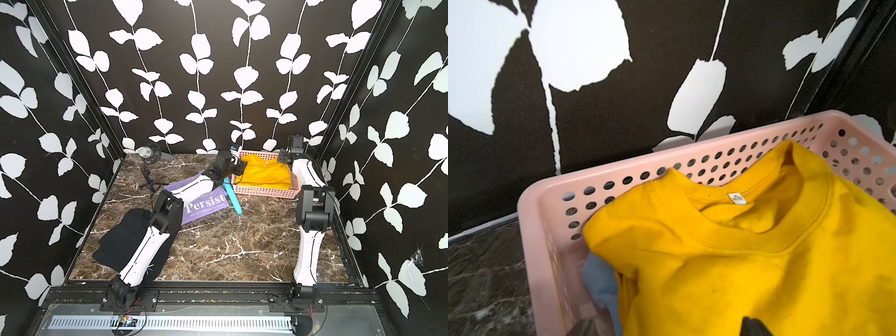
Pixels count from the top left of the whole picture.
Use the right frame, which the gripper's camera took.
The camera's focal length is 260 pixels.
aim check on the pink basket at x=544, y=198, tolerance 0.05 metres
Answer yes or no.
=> no
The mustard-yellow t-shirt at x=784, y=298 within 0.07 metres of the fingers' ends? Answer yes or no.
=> no
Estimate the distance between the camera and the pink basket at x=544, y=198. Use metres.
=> 0.17 metres
